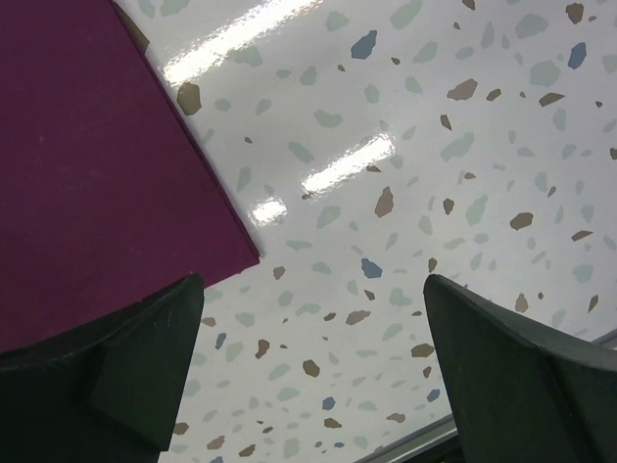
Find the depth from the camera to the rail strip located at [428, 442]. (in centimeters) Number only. 37.4
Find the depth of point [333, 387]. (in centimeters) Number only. 33.6
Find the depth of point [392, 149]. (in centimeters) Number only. 26.2
